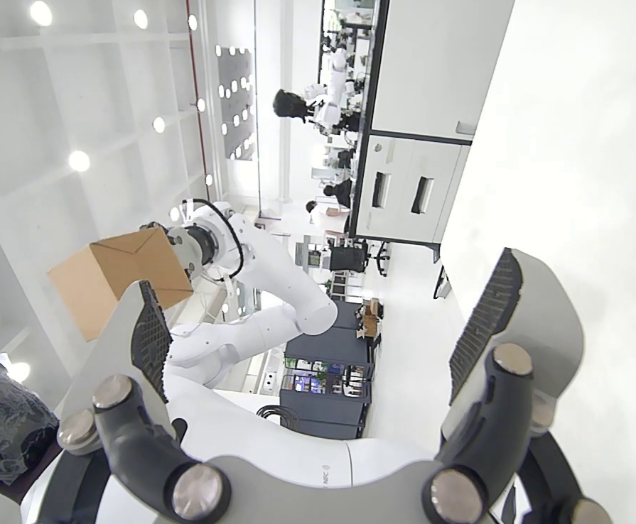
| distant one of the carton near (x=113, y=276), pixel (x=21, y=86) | pixel (x=21, y=86) |
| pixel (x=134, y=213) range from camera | 465 centimeters |
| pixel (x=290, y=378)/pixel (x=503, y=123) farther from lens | pixel (x=290, y=378) |
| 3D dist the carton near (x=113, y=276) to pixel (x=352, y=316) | 485 centimeters |
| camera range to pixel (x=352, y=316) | 504 centimeters |
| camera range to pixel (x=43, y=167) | 332 centimeters |
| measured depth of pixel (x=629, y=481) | 25 centimeters |
